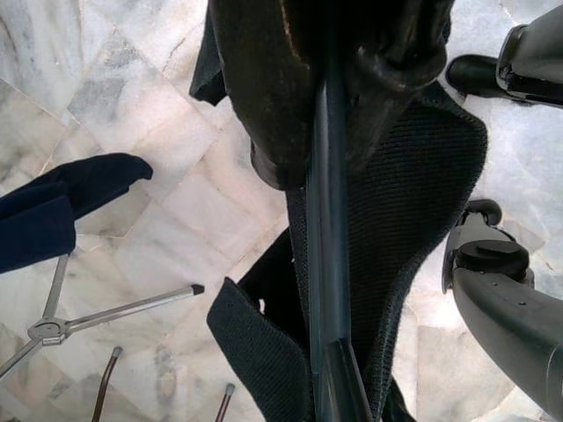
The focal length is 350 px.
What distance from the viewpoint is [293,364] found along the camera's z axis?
110mm

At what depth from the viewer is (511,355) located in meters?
0.281

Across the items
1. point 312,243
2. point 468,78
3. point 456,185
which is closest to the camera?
point 312,243

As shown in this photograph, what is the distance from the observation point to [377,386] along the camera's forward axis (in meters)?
0.094

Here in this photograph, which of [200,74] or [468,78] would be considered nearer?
[200,74]

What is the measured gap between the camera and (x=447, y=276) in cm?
47.1

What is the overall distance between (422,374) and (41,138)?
1.205m

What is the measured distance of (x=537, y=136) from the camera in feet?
2.244

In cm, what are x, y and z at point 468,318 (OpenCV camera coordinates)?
(18.5, 10.4, 35.3)

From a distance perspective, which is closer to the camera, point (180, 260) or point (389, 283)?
point (389, 283)

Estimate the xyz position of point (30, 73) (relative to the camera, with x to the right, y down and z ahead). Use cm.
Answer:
(-66.5, -37.2, 92.0)

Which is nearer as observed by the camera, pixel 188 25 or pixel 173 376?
pixel 188 25

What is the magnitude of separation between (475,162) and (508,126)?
2.398 ft

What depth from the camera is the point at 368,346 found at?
0.318 ft

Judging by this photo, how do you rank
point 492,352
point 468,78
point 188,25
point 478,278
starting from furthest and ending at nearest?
point 188,25
point 468,78
point 478,278
point 492,352

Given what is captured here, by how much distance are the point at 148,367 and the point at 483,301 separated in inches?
43.44

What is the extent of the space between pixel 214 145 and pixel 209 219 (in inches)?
7.55

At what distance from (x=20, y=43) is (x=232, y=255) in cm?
76.9

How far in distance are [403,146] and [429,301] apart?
84.3cm

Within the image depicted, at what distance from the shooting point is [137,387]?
1179mm

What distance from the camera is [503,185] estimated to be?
0.722 meters

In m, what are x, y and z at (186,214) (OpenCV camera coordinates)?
(-0.257, -0.001, 0.932)

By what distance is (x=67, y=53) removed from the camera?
878mm
